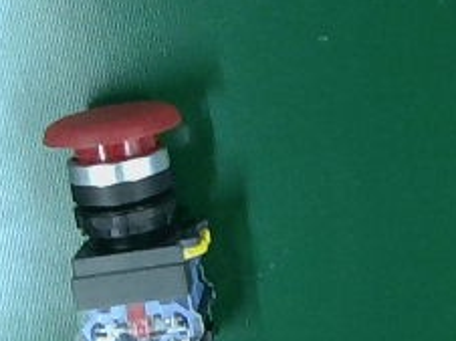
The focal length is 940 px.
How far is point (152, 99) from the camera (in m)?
0.285
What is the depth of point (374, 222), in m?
0.289
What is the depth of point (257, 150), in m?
0.287
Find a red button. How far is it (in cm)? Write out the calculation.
Pixel: (105, 134)
Edges: (45, 142), (177, 125)
Size in pixels = sqrt((177 - 45)**2 + (142 - 125)**2) = 133 px
Actual size ~ 3.7 cm
Depth = focal length * actual size / size in pixels = 940 * 3.7 / 133 = 26.2 cm
